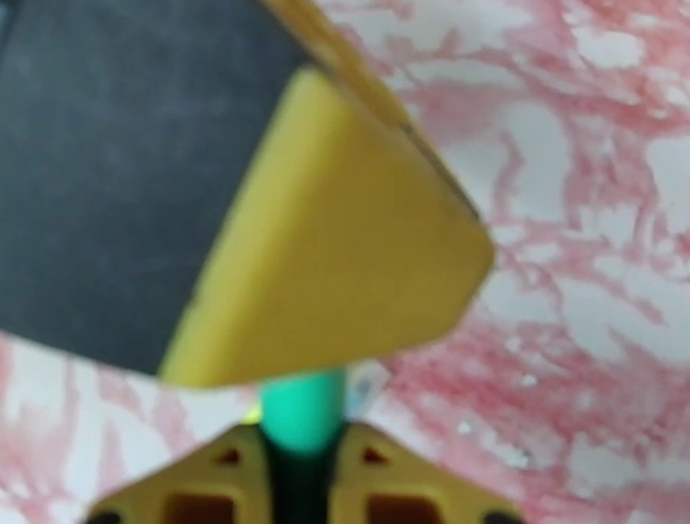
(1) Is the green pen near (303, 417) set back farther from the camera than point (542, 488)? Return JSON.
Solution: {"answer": false}
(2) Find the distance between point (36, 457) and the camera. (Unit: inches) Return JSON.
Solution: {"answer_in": 10.9}
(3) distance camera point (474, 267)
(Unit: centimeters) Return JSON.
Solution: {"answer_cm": 6.5}
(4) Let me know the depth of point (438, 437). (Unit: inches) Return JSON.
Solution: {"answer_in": 9.6}
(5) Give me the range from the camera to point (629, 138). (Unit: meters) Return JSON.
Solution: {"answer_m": 0.279}
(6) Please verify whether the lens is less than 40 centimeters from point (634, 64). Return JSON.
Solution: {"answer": true}
